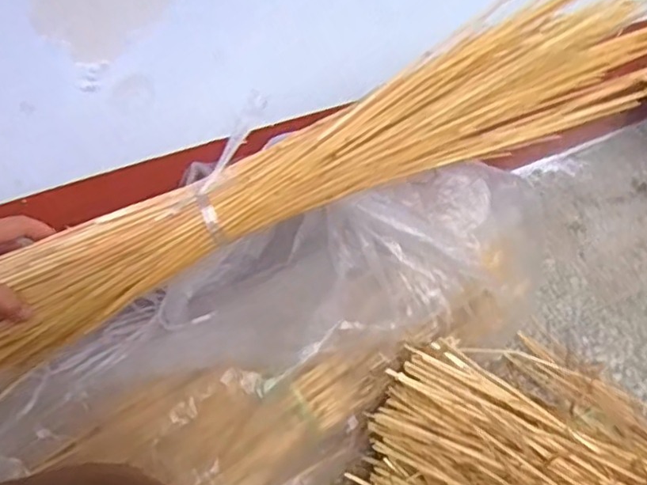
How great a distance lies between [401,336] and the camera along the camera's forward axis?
717 mm

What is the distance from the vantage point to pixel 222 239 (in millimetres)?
589

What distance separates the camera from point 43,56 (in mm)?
641

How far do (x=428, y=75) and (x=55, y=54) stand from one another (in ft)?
1.225

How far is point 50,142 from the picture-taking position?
706 millimetres

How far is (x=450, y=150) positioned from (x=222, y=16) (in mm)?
318

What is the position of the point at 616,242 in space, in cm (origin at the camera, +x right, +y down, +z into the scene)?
(50.9, 0.0, 107.7)

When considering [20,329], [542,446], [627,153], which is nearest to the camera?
[20,329]

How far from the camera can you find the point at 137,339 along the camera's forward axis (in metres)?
0.661

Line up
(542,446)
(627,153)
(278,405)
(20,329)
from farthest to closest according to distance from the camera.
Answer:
1. (627,153)
2. (278,405)
3. (542,446)
4. (20,329)

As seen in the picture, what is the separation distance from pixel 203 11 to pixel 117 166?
0.209 m

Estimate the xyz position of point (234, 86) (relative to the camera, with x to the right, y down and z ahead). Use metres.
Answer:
(-0.110, -0.192, 0.785)

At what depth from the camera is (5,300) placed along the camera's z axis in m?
0.520

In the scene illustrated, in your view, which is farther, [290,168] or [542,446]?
[542,446]

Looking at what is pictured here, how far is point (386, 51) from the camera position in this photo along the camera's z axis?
85.4 cm

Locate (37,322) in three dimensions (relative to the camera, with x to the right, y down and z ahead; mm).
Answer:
(-247, 69, 556)

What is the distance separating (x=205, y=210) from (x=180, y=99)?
0.799 ft

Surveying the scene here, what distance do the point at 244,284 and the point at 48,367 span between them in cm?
22.6

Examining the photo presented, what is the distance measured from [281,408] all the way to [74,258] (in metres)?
0.281

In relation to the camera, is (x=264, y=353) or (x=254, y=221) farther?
(x=264, y=353)

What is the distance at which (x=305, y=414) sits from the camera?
69.9cm

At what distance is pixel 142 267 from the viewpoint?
574 millimetres
